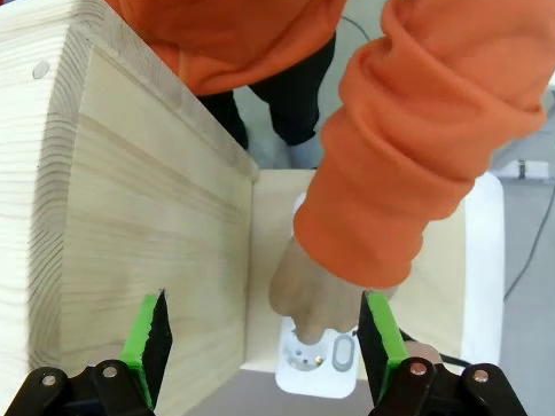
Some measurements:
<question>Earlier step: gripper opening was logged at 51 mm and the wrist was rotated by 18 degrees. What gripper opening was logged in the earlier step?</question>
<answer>51 mm</answer>
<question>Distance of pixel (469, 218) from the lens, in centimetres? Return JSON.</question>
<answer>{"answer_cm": 36.8}</answer>
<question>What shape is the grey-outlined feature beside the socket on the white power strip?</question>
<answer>a rounded oval</answer>
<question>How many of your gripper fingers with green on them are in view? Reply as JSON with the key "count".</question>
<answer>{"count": 2}</answer>
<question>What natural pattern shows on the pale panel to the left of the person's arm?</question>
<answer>wood grain</answer>
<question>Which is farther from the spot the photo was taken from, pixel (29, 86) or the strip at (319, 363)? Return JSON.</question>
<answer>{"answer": "strip at (319, 363)"}</answer>
